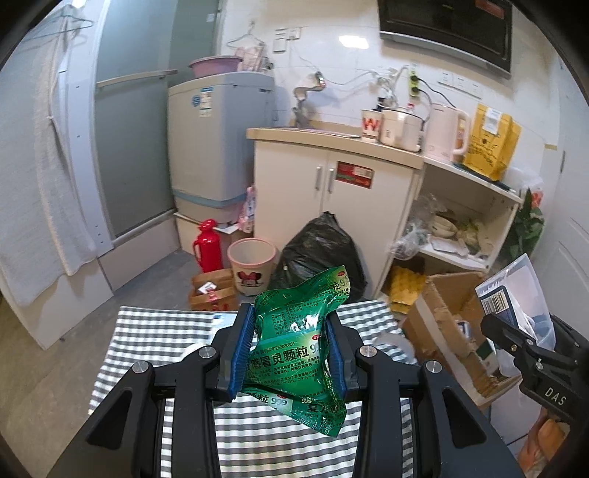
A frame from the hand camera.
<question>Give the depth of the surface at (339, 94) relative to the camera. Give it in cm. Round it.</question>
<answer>101 cm</answer>
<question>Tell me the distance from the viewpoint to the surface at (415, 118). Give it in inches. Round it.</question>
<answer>25 in</answer>
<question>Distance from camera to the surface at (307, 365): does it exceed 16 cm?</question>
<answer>No</answer>
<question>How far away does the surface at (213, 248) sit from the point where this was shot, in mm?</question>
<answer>1091 mm</answer>
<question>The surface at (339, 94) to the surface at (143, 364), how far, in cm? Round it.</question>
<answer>136 cm</answer>
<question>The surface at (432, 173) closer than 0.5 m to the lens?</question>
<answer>No</answer>
